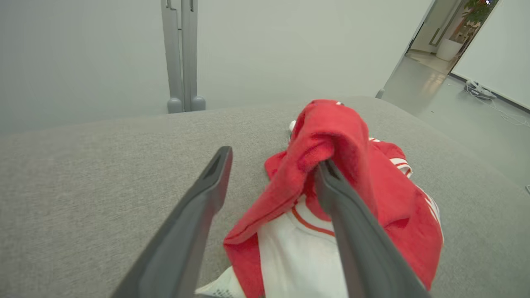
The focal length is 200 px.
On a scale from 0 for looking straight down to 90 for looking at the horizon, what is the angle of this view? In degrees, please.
About 53 deg
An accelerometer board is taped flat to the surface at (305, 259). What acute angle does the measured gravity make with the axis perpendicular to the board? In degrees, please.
About 15 deg
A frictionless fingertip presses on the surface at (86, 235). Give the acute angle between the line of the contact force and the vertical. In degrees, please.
About 0 deg
